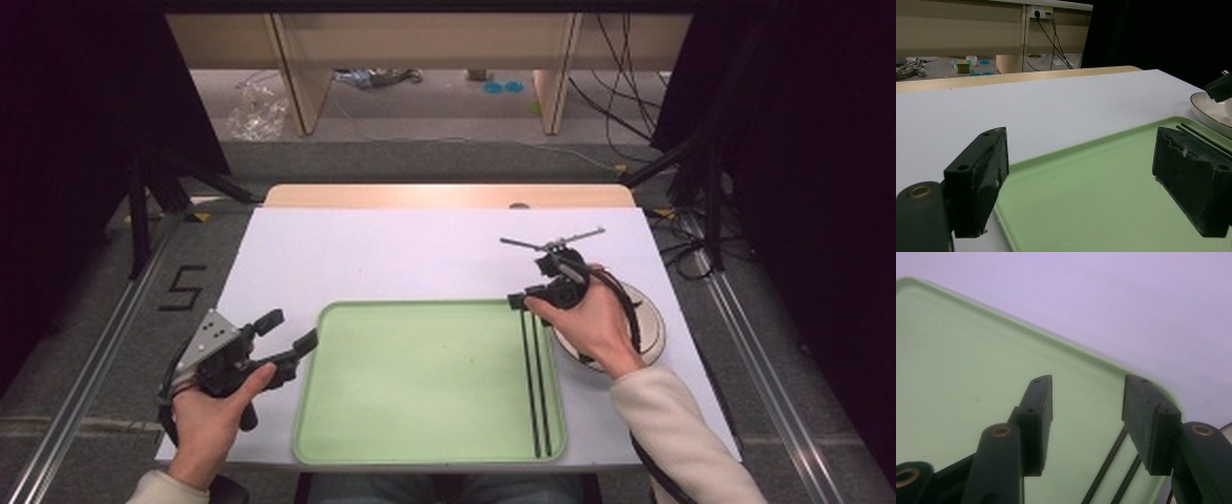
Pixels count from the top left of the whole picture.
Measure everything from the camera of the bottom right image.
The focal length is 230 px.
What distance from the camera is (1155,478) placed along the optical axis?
149 mm

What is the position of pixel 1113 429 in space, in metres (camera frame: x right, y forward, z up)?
(0.038, 0.172, -0.039)

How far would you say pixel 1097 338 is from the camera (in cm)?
20.7

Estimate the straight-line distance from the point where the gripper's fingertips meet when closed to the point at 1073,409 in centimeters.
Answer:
7.7

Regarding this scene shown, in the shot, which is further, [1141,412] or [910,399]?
[910,399]

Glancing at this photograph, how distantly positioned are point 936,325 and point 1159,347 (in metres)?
0.237

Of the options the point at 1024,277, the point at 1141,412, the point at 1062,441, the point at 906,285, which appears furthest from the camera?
the point at 906,285

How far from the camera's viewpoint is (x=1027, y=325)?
221 mm

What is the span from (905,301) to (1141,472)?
1.085ft

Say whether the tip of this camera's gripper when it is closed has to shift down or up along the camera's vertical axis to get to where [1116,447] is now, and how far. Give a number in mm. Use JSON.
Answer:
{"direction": "down", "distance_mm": 45}

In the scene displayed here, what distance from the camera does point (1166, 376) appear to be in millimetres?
179

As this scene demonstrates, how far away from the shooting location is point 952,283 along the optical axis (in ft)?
0.920

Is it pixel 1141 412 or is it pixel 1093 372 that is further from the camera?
pixel 1093 372

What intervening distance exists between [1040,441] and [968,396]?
16.0cm

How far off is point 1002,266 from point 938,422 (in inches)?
7.46

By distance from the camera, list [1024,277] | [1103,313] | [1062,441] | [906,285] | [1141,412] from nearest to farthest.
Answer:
[1141,412], [1062,441], [1103,313], [1024,277], [906,285]

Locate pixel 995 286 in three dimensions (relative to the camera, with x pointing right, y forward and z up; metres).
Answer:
(-0.079, 0.262, 0.105)

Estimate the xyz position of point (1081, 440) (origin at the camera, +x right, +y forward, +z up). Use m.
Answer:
(0.013, 0.176, -0.048)

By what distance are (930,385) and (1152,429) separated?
0.748 ft

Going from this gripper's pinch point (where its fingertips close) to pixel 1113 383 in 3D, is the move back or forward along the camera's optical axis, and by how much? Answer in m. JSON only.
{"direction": "forward", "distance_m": 0.073}

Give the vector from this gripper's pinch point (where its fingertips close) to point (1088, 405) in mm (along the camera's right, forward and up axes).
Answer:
(9, 72, -16)

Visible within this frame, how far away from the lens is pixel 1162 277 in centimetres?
21.5

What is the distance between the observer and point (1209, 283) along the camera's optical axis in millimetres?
201

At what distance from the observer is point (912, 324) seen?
270 mm

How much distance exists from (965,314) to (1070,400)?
0.525 ft

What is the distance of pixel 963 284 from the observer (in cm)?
27.5

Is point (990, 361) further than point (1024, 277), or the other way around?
point (1024, 277)
